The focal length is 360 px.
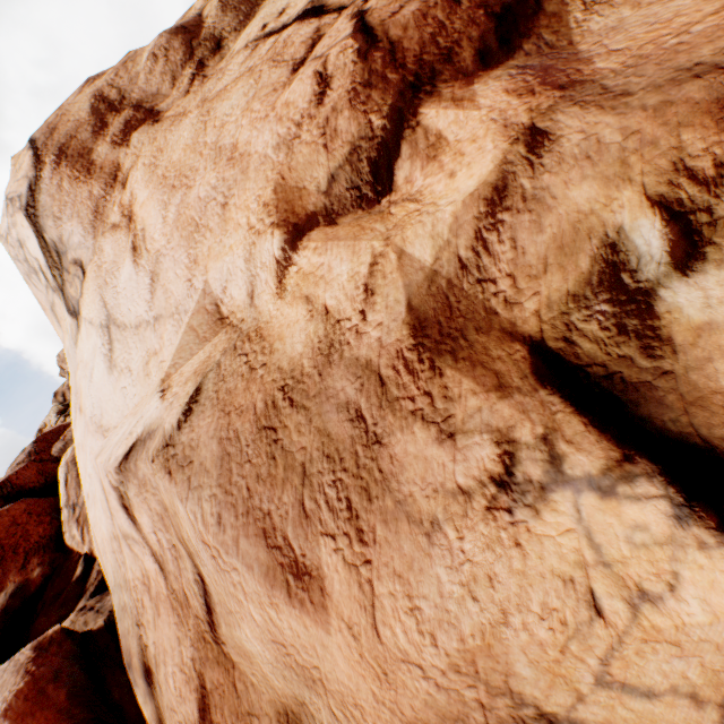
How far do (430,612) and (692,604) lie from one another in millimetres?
1219

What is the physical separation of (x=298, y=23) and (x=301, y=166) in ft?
10.2

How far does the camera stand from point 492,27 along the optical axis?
3.24 m

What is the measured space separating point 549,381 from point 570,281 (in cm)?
67

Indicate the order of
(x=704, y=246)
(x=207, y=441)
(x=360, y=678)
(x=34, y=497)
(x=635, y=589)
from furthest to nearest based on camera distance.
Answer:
(x=34, y=497), (x=207, y=441), (x=360, y=678), (x=704, y=246), (x=635, y=589)

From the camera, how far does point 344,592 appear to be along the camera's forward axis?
2.41 m

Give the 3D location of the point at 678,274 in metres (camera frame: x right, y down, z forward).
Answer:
(1.81, -0.50, 2.07)

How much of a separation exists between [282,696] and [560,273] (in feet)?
12.6

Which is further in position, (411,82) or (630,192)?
(411,82)

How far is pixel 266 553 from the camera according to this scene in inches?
104

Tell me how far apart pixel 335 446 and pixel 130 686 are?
542 cm

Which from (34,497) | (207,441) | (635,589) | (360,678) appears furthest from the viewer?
(34,497)

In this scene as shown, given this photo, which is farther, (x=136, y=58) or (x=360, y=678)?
(x=136, y=58)

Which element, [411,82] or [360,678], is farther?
[411,82]

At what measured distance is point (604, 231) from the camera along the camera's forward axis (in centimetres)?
220

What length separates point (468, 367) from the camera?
234cm

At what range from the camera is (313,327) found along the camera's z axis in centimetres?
304

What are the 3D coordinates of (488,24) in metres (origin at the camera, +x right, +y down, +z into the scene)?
(1.13, -3.03, 3.25)

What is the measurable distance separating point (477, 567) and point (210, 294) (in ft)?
12.1

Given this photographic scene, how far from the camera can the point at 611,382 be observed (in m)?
2.07

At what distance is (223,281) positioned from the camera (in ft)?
13.0

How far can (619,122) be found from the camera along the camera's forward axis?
6.80 ft

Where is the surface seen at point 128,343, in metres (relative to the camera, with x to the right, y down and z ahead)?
(-3.34, -0.27, 5.18)
